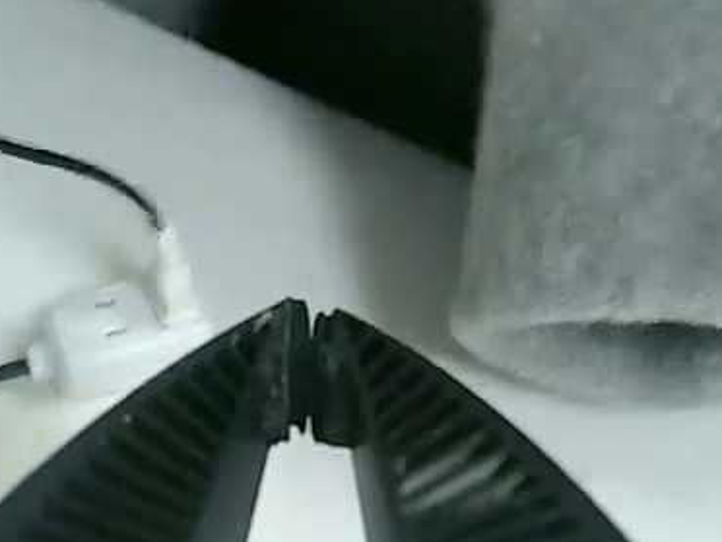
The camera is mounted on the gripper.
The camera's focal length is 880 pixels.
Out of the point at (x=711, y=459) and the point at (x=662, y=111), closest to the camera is the point at (x=662, y=111).
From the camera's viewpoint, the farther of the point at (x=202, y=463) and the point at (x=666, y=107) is the point at (x=666, y=107).
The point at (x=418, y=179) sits 39.9 cm from the camera.
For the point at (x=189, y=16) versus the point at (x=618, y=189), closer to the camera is the point at (x=618, y=189).
